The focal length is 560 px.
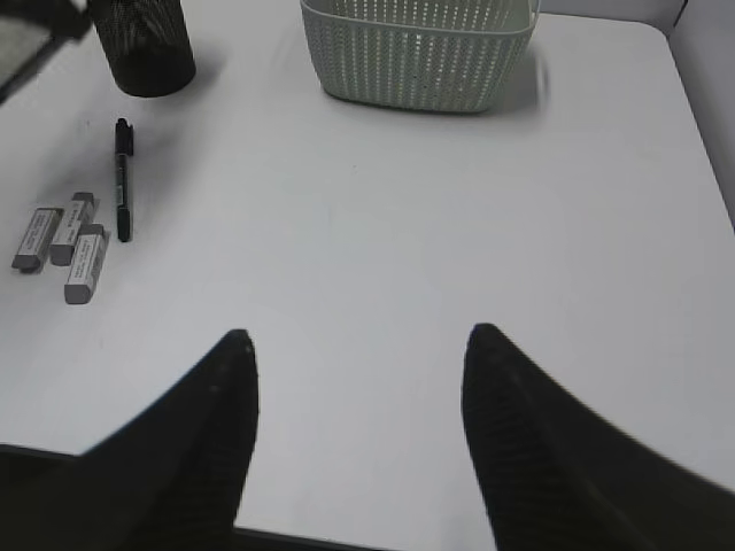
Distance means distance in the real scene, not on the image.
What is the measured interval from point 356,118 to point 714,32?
0.372 meters

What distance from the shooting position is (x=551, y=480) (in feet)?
0.244

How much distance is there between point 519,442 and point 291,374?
291 mm

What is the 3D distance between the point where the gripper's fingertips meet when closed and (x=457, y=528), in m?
0.235

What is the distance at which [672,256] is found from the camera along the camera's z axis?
43.7cm

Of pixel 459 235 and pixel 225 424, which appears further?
pixel 459 235

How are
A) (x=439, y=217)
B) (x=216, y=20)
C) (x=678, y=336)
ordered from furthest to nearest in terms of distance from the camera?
(x=216, y=20) → (x=439, y=217) → (x=678, y=336)

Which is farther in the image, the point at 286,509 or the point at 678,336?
the point at 678,336

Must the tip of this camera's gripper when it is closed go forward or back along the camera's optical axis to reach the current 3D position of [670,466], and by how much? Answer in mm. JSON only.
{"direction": "back", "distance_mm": 49}

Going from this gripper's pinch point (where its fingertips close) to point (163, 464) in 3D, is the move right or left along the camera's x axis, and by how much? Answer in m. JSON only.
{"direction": "left", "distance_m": 0.025}

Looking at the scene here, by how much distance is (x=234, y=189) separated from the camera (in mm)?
466

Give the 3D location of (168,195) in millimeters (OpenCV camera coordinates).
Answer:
(-163, -48, 459)

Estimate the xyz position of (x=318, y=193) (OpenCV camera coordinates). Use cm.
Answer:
(-4.2, -5.1, 46.6)

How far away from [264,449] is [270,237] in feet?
0.538

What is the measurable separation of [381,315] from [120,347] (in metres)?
0.176

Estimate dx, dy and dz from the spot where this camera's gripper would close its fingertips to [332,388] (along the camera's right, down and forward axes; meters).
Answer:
(-0.023, 0.060, 0.240)

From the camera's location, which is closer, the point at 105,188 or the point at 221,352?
the point at 221,352

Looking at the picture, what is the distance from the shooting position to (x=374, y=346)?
380 mm

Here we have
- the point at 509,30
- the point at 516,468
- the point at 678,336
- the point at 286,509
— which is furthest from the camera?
the point at 509,30

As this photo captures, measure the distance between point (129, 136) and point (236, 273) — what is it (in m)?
0.180

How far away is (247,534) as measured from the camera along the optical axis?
1.013ft

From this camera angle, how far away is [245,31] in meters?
0.609

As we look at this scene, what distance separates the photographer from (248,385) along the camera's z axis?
0.110 meters

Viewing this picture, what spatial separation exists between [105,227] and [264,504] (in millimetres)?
247

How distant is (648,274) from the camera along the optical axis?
425mm

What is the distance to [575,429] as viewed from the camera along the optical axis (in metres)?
0.080

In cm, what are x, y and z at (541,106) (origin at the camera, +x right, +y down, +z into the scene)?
(16.6, -14.3, 54.7)
